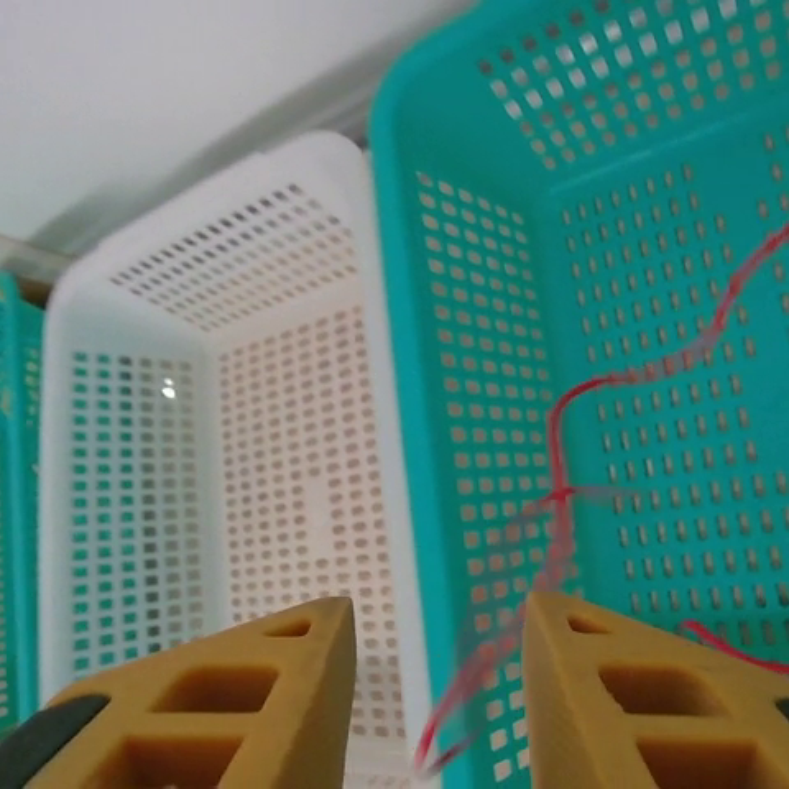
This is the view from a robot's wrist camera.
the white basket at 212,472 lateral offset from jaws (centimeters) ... 16.3 left
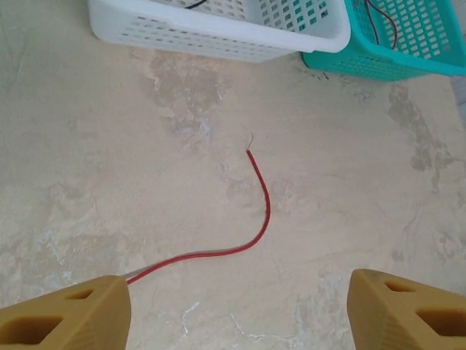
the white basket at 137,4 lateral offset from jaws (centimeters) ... 6.4 left
